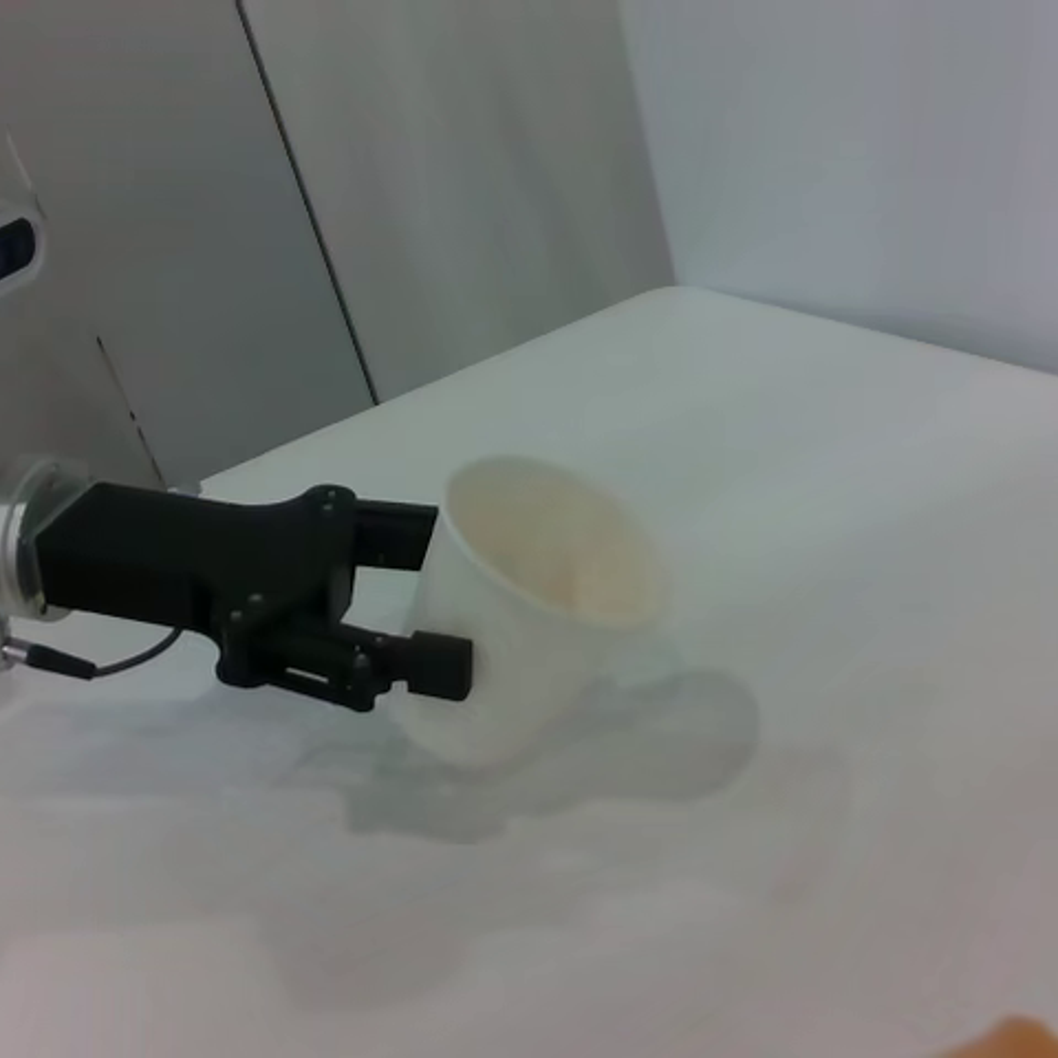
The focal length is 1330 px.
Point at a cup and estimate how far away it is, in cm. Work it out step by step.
Pixel: (543, 571)
Endpoints: (418, 589), (615, 648)
Size in pixels = sqrt((615 - 418)^2 + (648 - 589)^2) = 206 px
True size: about 6.3 cm
Distance = focal length * true size / size in pixels = 1330 * 6.3 / 206 = 40.7 cm
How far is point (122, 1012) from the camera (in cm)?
40.4
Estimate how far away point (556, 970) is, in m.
0.38
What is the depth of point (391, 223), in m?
2.02
